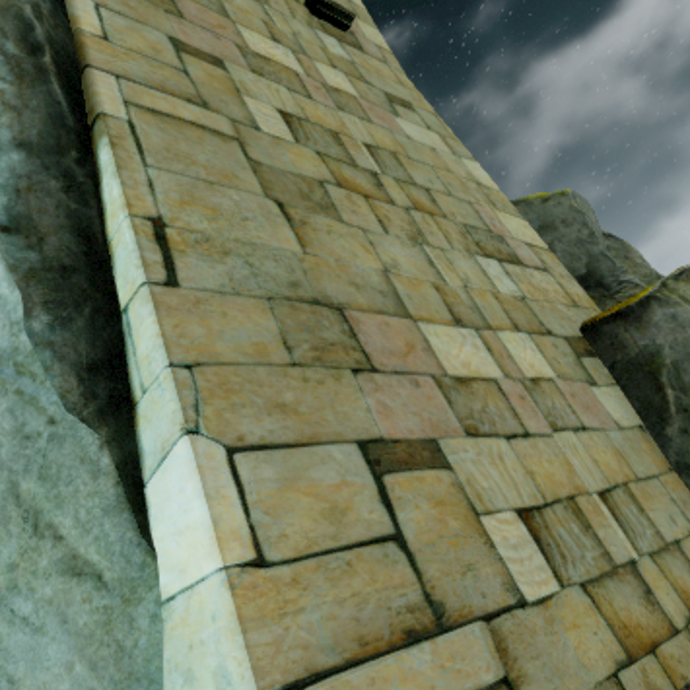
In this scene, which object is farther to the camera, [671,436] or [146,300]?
[671,436]

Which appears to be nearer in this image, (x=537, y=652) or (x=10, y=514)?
(x=10, y=514)

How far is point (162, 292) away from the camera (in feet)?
6.70

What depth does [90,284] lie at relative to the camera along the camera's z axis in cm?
211

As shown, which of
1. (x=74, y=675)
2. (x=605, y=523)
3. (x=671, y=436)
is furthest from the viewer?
(x=671, y=436)

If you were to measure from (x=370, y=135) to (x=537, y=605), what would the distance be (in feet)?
10.7

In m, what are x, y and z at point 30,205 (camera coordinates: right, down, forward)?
(-1.16, -0.51, 2.17)

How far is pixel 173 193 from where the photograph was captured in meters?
2.47

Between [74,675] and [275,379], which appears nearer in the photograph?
[74,675]

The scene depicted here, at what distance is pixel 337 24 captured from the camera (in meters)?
5.66

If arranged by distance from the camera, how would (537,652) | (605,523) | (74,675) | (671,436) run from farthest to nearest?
(671,436) → (605,523) → (537,652) → (74,675)

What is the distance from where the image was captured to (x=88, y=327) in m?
2.01

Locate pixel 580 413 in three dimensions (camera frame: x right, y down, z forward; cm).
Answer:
(124, 38, 357)

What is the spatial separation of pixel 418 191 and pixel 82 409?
3013mm

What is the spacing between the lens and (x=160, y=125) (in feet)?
9.02

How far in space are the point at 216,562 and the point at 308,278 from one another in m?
1.44

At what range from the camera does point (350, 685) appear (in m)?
1.54

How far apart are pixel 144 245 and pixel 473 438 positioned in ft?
5.07

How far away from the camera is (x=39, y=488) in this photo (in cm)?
178

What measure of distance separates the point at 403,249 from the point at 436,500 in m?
1.65

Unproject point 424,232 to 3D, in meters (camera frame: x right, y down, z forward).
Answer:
(0.45, -0.66, 3.89)

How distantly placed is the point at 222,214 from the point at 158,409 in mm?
1060

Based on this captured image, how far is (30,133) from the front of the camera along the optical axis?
7.65 ft
